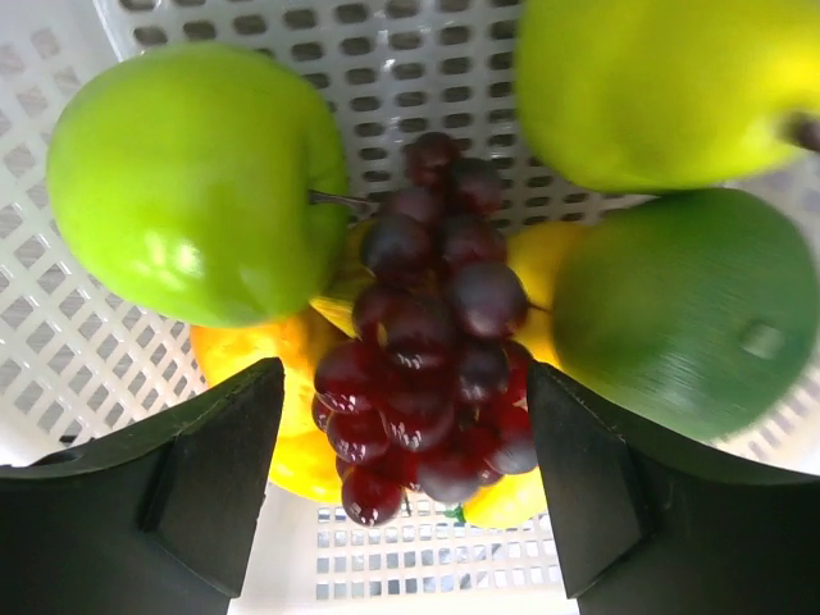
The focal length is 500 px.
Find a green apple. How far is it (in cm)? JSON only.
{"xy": [192, 180], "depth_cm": 11.2}
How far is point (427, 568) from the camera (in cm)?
29.0
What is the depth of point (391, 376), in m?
0.136
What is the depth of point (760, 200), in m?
0.135
